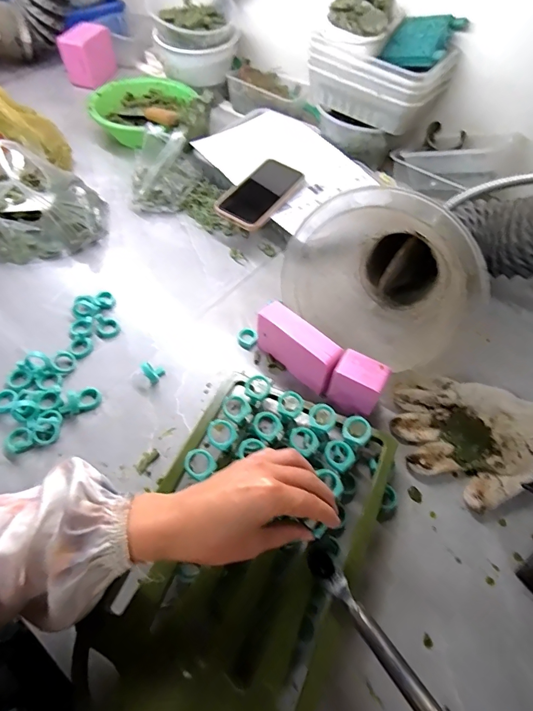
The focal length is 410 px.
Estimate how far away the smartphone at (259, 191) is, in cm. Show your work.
Edges: (231, 221), (288, 166)
True span parallel to the image plane ≈ 12.3 cm
Span in pixels = √((288 - 231)² + (221 - 166)²) = 79 px
Distance = focal length × true span / span in pixels = 410 × 12.3 / 79 = 63.8 cm
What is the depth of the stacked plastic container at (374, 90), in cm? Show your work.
Edges: (307, 70), (449, 83)
True span parallel to the image plane ≈ 23.8 cm
Span in pixels = √((449 - 307)² + (83 - 70)²) = 143 px
Distance = focal length × true span / span in pixels = 410 × 23.8 / 143 = 68.2 cm
